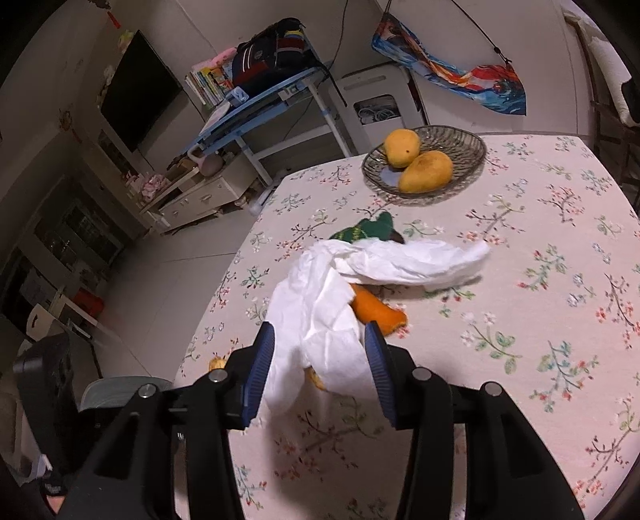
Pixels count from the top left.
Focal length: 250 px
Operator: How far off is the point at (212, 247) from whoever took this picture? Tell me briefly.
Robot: 145.2 centimetres or so.
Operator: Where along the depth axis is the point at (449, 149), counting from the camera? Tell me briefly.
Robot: Looks like 25.0 centimetres.
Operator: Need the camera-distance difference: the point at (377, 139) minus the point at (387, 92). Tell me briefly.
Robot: 21.1 centimetres behind.
